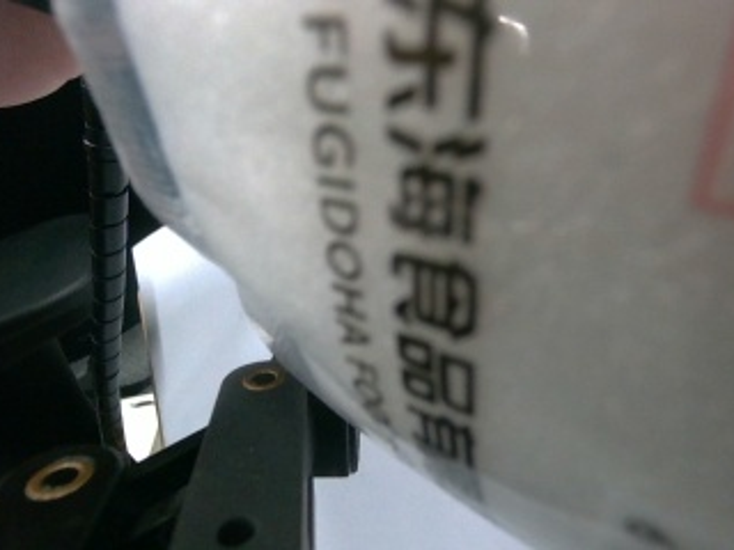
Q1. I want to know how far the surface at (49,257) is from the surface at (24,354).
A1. Roughly 5.2 centimeters.

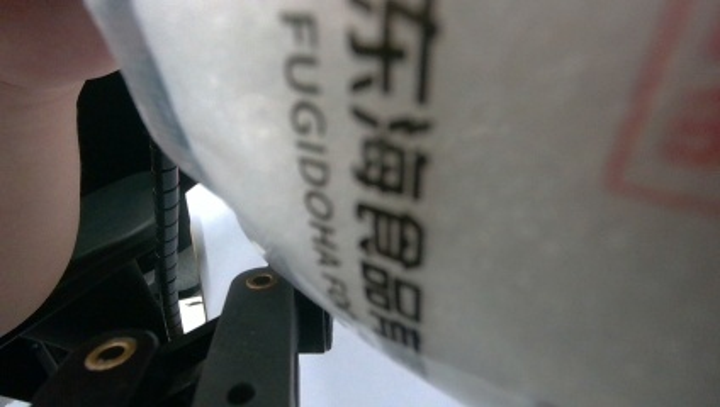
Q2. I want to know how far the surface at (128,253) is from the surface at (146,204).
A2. Roughly 3.8 centimeters.

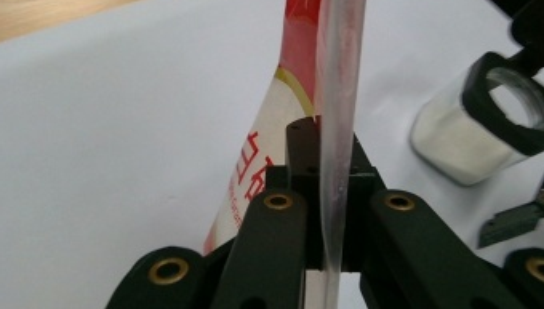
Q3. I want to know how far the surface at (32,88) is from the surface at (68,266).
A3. Roughly 12.5 centimeters.

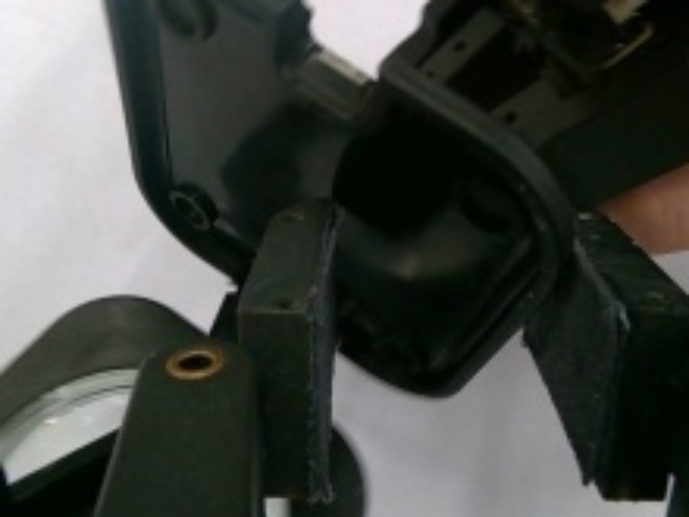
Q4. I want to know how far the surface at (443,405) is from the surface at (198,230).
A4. Roughly 11.8 centimeters.

